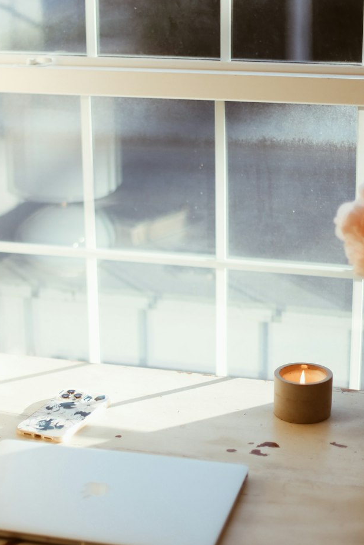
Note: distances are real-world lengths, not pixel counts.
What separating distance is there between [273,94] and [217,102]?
126 mm

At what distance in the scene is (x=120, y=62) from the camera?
192 cm

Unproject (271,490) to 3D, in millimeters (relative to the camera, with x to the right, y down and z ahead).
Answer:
(130, 320, 1356)

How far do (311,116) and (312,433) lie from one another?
675mm

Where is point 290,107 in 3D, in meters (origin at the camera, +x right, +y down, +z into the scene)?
(0.22, -0.33, 1.87)

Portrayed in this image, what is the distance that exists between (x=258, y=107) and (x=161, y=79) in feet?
0.67

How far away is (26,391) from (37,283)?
19.4 inches

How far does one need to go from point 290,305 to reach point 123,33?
2.22ft

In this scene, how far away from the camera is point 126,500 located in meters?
1.30

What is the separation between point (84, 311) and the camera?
213 cm

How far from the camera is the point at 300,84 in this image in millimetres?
1822

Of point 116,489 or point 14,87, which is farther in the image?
point 14,87

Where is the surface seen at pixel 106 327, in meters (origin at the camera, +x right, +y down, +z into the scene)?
(-0.17, 0.13, 2.12)

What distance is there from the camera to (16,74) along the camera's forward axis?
1.95 meters

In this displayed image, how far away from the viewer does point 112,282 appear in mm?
2099

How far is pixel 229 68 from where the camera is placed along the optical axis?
1.87 m

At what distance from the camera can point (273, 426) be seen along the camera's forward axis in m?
1.55

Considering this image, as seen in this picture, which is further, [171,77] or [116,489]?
[171,77]

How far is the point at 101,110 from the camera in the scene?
198 cm

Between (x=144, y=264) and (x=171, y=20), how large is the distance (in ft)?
1.75

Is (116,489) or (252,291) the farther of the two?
(252,291)
